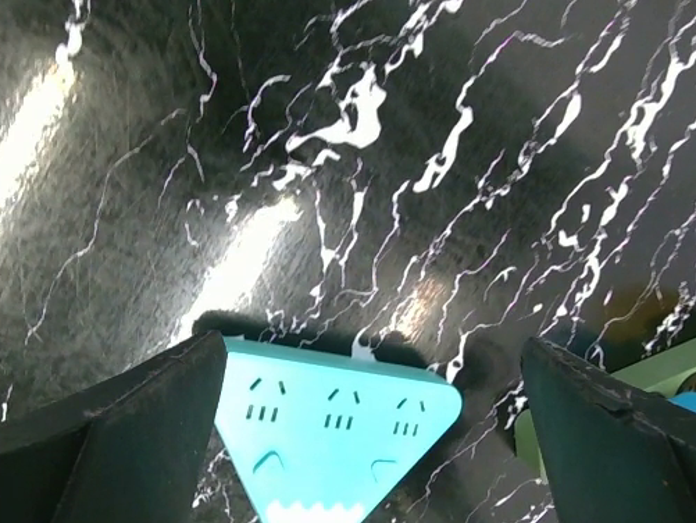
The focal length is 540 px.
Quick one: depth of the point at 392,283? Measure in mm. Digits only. 311
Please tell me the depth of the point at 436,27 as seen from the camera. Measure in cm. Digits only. 27.7
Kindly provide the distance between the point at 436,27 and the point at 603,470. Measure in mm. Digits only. 240
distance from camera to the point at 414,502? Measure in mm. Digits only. 366
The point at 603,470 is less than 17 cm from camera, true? yep
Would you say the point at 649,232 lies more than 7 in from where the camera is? yep
